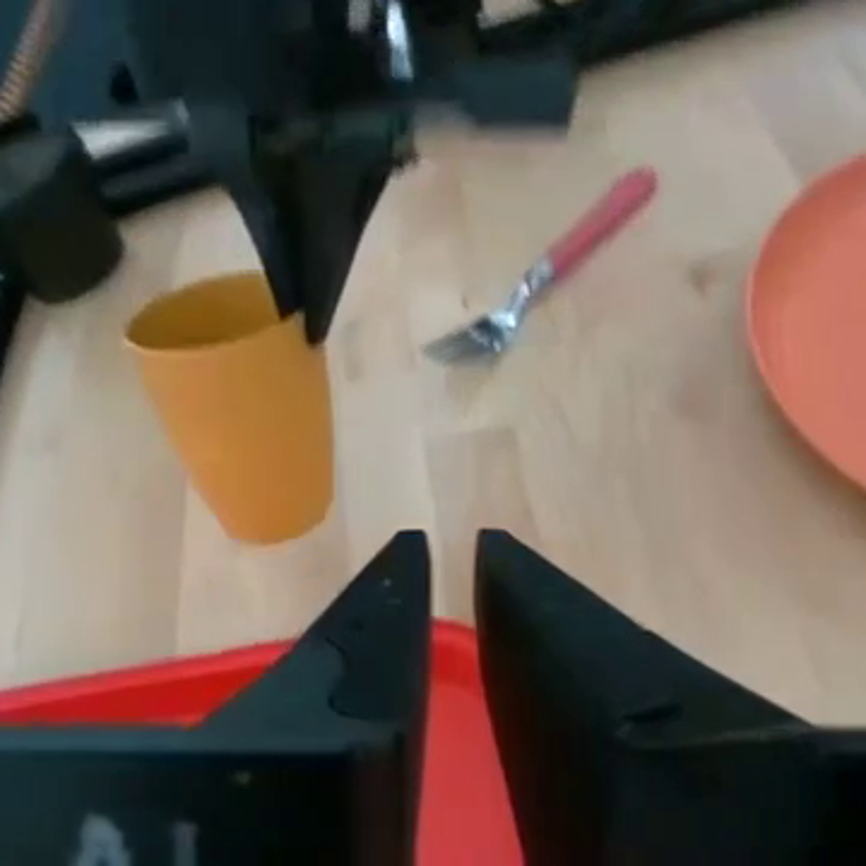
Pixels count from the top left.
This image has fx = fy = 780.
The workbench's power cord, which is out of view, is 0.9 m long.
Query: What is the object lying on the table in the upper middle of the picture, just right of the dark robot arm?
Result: A fork with a pinkish-red handle
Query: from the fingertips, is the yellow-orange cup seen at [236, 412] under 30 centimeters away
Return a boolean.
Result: true
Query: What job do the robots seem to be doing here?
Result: They seem to be picking up tableware, perhaps to put it in the red tray or bin.
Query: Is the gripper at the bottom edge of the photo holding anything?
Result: No, its two black jaws look empty, with a gap between them.
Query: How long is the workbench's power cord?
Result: 0.9 m
